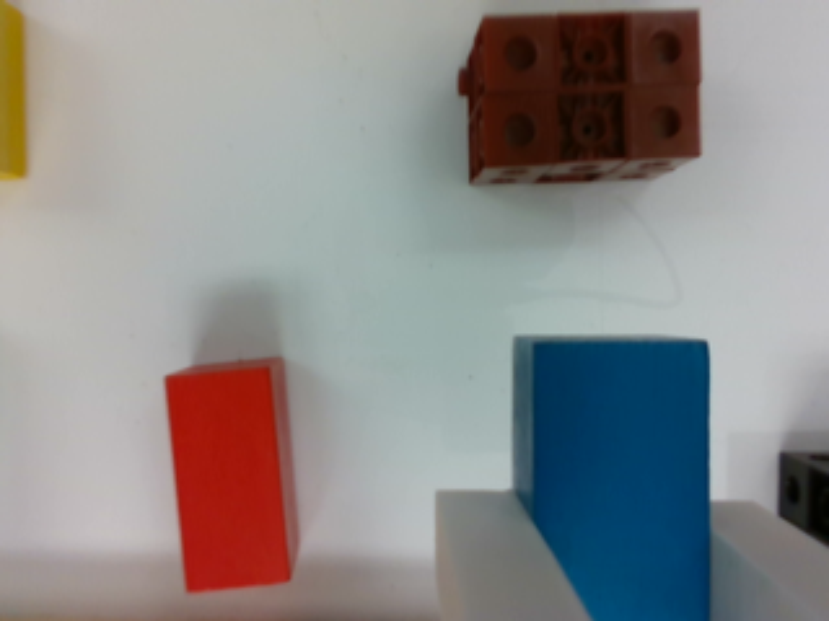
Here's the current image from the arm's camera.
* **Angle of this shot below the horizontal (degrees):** 87
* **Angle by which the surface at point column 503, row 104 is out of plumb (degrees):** 84
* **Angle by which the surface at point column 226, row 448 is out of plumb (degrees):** 89
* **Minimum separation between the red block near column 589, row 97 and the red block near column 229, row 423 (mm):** 76
